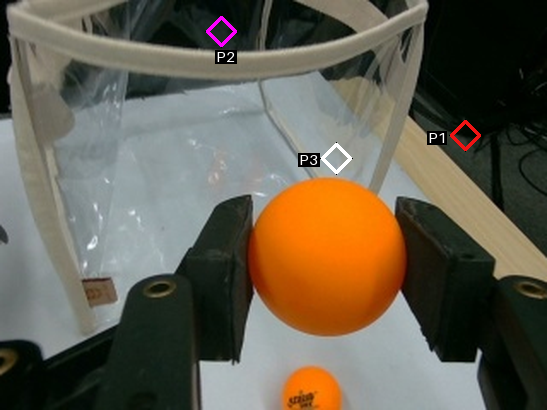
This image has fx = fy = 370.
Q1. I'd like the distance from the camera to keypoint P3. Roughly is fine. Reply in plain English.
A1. The depth of keypoint P3 is 42 cm.

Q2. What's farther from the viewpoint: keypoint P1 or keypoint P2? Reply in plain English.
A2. From the camera's viewpoint, the farther of keypoint P1 and keypoint P2 is keypoint P1.

